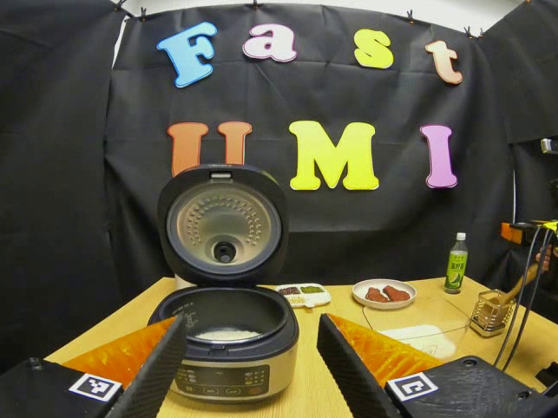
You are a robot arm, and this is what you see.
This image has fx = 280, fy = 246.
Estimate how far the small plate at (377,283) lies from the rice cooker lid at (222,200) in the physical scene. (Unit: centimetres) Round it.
65 cm
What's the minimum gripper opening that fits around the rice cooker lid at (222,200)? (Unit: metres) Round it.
0.21 m
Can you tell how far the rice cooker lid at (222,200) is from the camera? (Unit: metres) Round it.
0.44 m
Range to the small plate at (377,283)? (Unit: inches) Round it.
32 in
